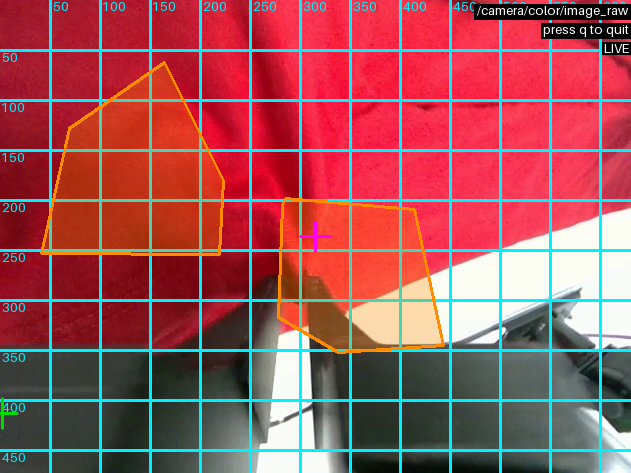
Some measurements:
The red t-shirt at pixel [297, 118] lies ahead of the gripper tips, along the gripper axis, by 1.2 inches.
